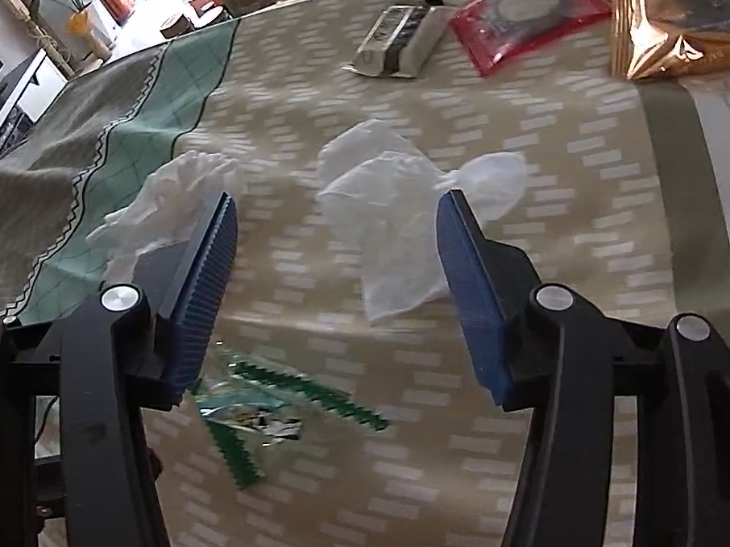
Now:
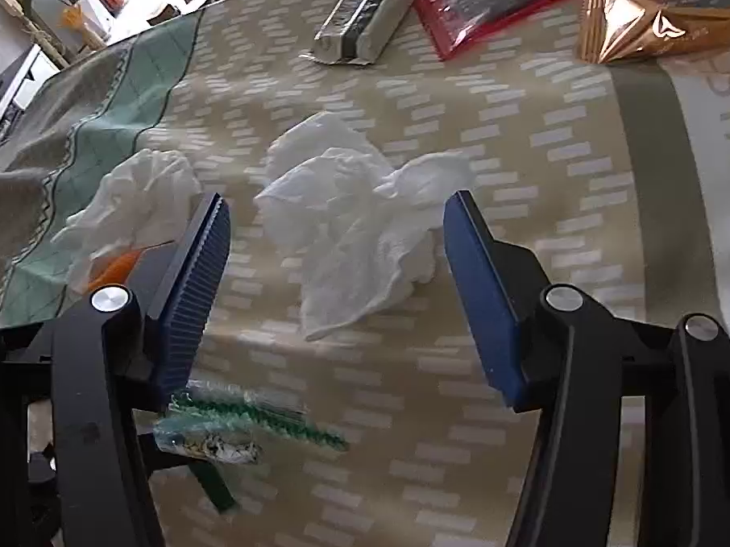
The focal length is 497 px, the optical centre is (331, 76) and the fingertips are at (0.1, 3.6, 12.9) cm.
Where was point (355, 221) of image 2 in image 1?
[414, 217]
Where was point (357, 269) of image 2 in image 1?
[420, 258]
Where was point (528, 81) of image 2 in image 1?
[564, 95]
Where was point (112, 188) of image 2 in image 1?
[156, 187]
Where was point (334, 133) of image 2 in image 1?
[384, 139]
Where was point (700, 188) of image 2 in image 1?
[717, 189]
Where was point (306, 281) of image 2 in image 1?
[367, 272]
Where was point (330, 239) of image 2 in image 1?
[389, 234]
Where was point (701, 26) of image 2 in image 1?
[717, 49]
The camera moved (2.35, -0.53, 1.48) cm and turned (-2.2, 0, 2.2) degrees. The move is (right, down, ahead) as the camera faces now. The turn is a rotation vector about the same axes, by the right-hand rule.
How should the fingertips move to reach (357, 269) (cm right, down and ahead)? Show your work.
Match in image 1: (420, 258)
Lens distortion: too large to triangulate
Depth by eye ≈ 14.7 cm
Right of the camera ≈ 0.8 cm
Down from the camera ≈ 6.0 cm
Offset = (right, down, depth) − fingertips = (0.8, 6.0, 14.7) − (0.1, 3.6, 12.9) = (0.7, 2.4, 1.8) cm
Between the fingers? no
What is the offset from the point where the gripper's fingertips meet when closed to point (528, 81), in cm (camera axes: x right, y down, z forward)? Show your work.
Match in image 1: (564, 95)
Lens distortion: too large to triangulate
Depth by eye ≈ 18.1 cm
Right of the camera ≈ 7.6 cm
Down from the camera ≈ 0.2 cm
Offset = (right, down, depth) − fingertips = (7.6, 0.2, 18.1) − (0.1, 3.6, 12.9) = (7.5, -3.4, 5.2) cm
Between the fingers? no
